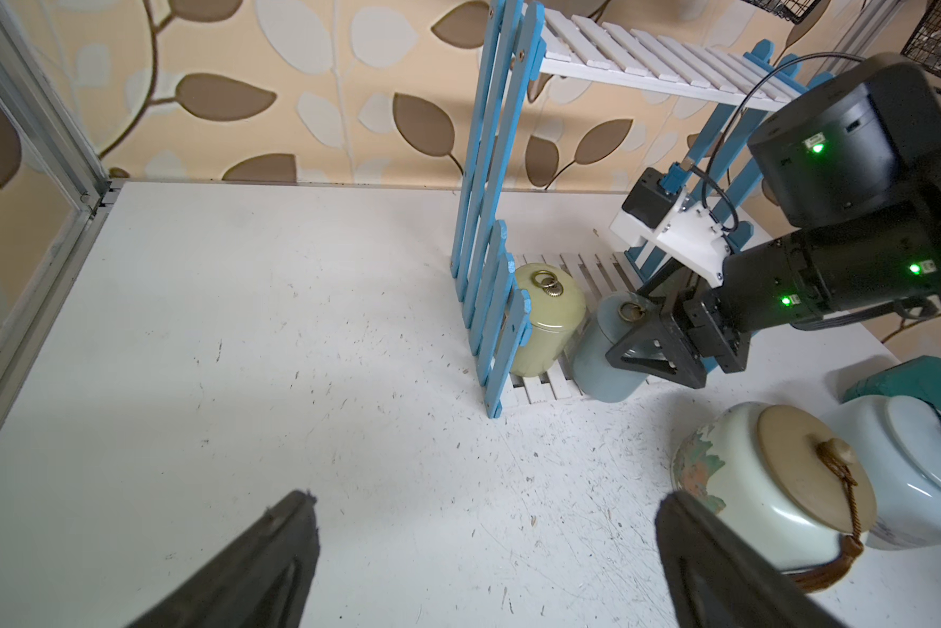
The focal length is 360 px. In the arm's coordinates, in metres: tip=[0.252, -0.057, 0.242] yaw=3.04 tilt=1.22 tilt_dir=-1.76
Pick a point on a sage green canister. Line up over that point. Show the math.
Sage green canister: at (557, 298)
Spot straight below the gripper: (420, 604)
Gap right in the image ≈ 0.091 m
Gap up in the image ≈ 0.201 m
Image right, in the arm's axes = (cos(yaw), sin(yaw)) = (cos(3.04), sin(3.04)) = (-0.995, 0.101)
Image up, in the arm's axes = (-sin(yaw), cos(yaw)) = (-0.101, -0.995)
Move = gap right × image right + gap up × image up = 0.091 × (-0.995, 0.101) + 0.201 × (-0.101, -0.995) = (-0.111, -0.191) m
Target = tip + move = (0.252, -0.057) + (-0.111, -0.191) = (0.141, -0.248) m
Distance to move = √((-0.111)² + (-0.191)²) = 0.221 m
Lined up already (within 0.02 m)? 0.221 ≥ 0.02, so no
